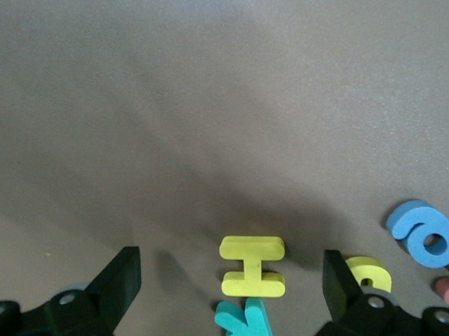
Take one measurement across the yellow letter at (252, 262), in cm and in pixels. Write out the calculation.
Real span ≈ 3.1 cm
Opposite edges: (252, 236), (252, 297)
Apparent span = 297 - 236 = 61 px
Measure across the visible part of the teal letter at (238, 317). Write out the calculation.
Real span ≈ 2.7 cm
Opposite edges: (214, 317), (266, 317)
Apparent span = 266 - 214 = 52 px
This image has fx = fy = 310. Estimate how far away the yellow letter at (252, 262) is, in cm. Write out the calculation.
Depth = focal length * real span / apparent span = 310 * 3.1 / 61 = 15.8 cm
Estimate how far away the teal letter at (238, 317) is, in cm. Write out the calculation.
Depth = focal length * real span / apparent span = 310 * 2.7 / 52 = 16.1 cm
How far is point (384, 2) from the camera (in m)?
0.129
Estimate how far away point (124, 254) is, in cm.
13.8
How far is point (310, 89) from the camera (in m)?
0.138
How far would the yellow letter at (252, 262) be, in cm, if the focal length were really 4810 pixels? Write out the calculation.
Depth = focal length * real span / apparent span = 4810 * 3.1 / 61 = 244.4 cm
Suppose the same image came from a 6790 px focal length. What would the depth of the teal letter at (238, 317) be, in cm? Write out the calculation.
Depth = focal length * real span / apparent span = 6790 * 2.7 / 52 = 352.6 cm
